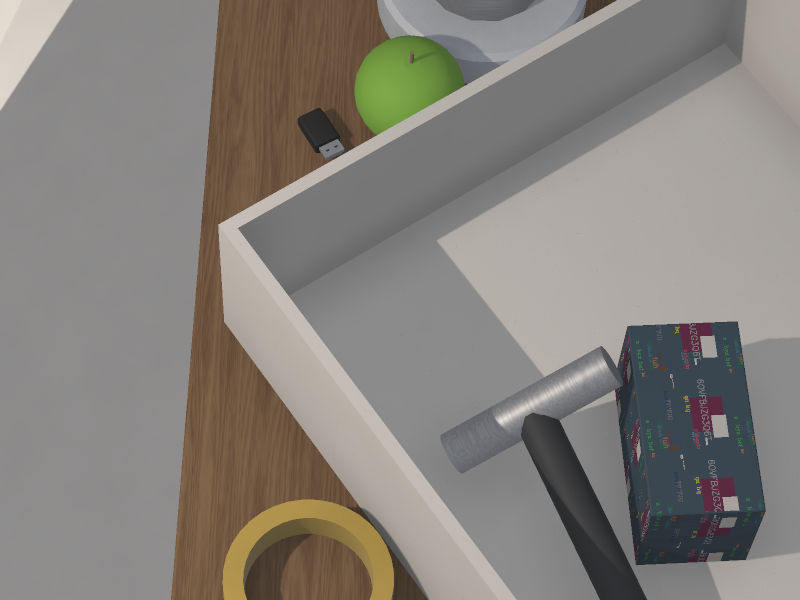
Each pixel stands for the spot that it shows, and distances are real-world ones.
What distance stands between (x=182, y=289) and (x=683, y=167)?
864mm

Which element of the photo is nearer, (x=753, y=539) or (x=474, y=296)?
(x=753, y=539)

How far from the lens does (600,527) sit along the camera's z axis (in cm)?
140.5

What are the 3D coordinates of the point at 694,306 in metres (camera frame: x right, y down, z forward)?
(0.186, 0.004, 1.535)

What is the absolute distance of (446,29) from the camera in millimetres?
1591

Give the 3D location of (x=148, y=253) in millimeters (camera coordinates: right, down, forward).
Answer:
(-244, -45, 2367)

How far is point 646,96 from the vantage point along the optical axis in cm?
160.9

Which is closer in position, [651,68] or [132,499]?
[651,68]

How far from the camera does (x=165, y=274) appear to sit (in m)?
2.36

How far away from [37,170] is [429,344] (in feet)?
3.22

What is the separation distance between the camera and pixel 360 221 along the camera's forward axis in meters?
1.51

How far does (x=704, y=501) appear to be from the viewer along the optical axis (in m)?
1.39

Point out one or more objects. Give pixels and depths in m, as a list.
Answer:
- box (688,443): 1.407 m
- hammer (556,461): 1.418 m

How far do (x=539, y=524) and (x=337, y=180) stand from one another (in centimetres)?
23.9

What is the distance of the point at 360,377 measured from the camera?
150.3 cm

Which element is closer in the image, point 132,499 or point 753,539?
point 753,539

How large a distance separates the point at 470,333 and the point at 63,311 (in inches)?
35.11

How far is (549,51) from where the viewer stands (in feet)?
4.86
